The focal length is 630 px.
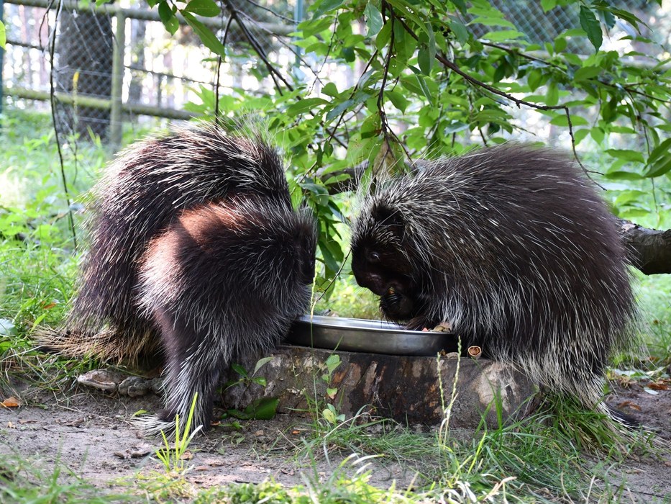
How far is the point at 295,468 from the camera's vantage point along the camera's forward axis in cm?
197

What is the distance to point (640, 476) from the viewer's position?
223 cm

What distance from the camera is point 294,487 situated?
1662 millimetres

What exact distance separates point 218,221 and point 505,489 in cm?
141

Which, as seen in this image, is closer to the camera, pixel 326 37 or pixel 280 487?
pixel 280 487

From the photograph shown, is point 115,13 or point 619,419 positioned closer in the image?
point 619,419

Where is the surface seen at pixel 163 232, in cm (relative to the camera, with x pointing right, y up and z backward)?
(-70, 8, -258)

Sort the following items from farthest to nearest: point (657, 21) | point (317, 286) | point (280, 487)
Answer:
point (657, 21) > point (317, 286) > point (280, 487)

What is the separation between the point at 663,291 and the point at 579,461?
3.47 metres

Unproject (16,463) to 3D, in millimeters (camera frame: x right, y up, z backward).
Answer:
(-881, -583, -1754)

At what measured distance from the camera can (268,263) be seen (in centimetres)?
254

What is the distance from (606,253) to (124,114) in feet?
22.1

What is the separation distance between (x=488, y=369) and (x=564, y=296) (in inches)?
16.9

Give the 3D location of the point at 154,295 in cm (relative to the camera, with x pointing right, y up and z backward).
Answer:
(-68, -16, -239)

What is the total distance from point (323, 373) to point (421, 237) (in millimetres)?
711

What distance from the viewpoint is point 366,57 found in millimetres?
3062

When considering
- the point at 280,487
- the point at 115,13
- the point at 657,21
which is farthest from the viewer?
the point at 657,21

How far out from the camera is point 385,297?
2919mm

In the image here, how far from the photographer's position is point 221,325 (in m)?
2.40

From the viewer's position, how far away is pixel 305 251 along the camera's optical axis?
2.72 meters

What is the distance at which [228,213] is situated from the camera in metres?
2.53

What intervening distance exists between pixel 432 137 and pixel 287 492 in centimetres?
247

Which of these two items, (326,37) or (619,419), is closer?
(619,419)
